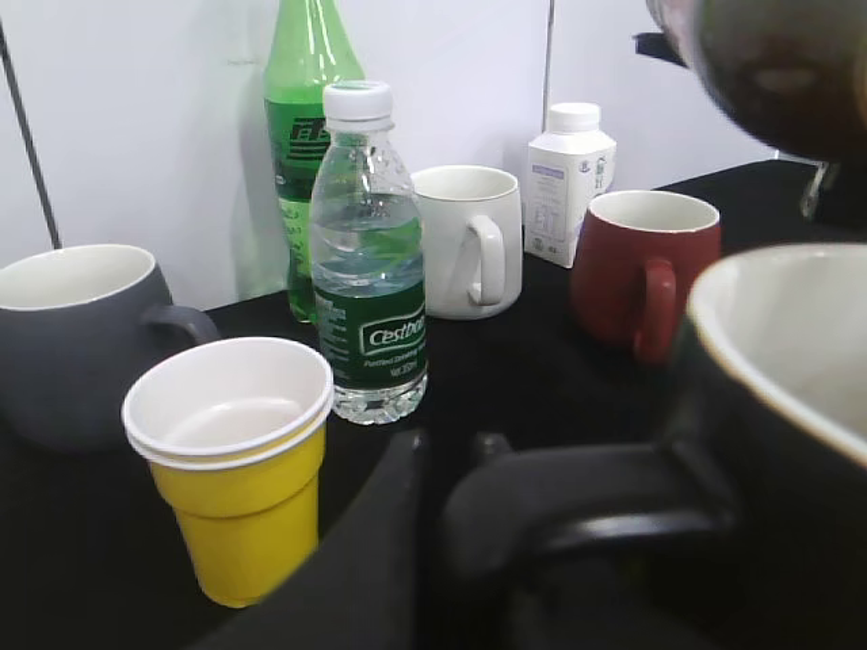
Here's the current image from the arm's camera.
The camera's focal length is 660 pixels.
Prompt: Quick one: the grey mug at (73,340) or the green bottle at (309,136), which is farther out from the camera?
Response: The more distant is the green bottle.

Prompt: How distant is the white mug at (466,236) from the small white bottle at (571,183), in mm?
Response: Roughly 142 mm.

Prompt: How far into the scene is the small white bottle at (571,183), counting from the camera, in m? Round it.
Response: Roughly 0.54 m.

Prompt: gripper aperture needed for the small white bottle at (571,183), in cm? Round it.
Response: My estimate is 7 cm.

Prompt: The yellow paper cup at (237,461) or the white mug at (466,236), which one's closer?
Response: The nearer one is the yellow paper cup.

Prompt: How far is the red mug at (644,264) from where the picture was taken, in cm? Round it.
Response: About 39 cm from the camera.

